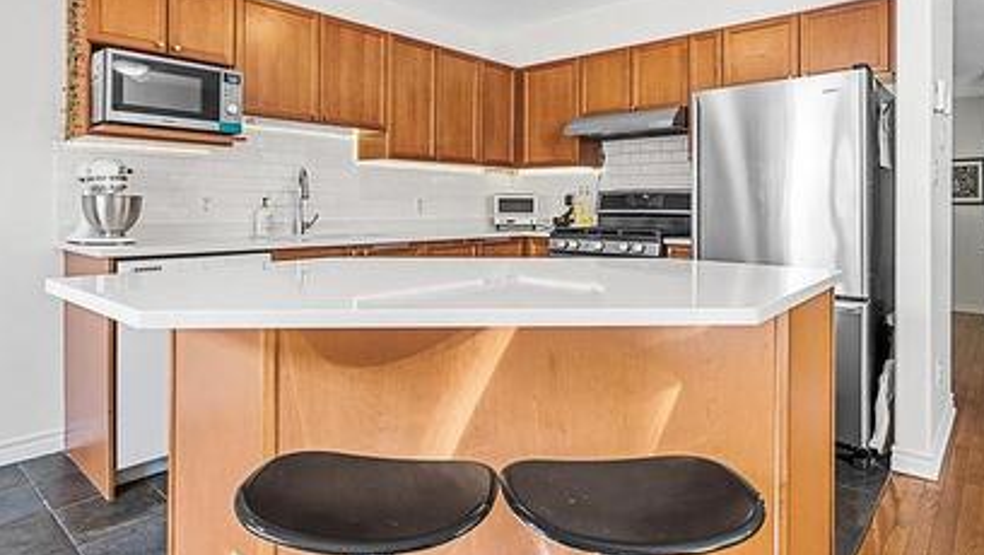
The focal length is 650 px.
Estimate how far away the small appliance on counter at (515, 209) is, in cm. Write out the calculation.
Edge pixels: (492, 211), (537, 211)
Physical size ≈ 33.7 cm
Size in the image = 537 - 492 = 45 px
Depth = focal length · physical size / size in the image = 650 · 33.7 / 45 = 486.8 cm
